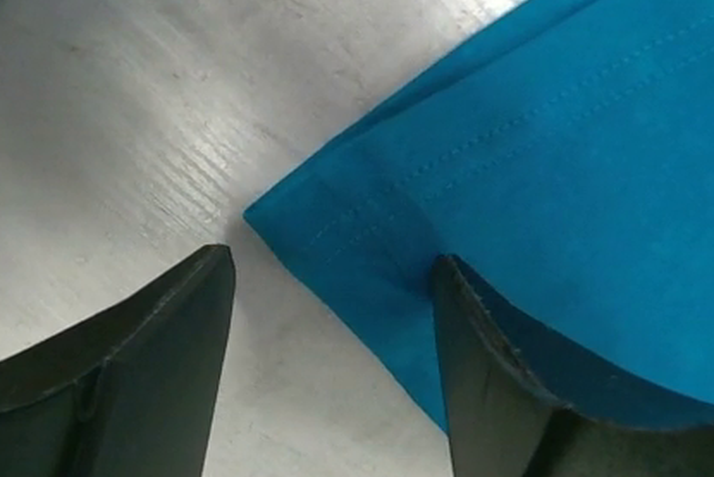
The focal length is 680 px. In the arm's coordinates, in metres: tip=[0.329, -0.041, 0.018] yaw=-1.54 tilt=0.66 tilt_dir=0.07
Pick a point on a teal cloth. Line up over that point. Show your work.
Teal cloth: pixel (659, 152)
Where the gripper would land: (331, 260)
Gap right in the image ≈ 0.071 m
Gap up in the image ≈ 0.027 m
Image right, in the arm's axes = (cos(yaw), sin(yaw)) = (cos(-1.54), sin(-1.54)) = (0.031, -1.000)
Image up, in the arm's axes = (-sin(yaw), cos(yaw)) = (1.000, 0.031)
Move = gap right * image right + gap up * image up = 0.071 * (0.031, -1.000) + 0.027 * (1.000, 0.031) = (0.029, -0.070) m
Goal = tip + move = (0.329, -0.041) + (0.029, -0.070) = (0.358, -0.111) m
Distance to move = sqrt(0.029^2 + (-0.070)^2) = 0.076 m
Lined up already (within 0.02 m)? 0.076 >= 0.02, so no
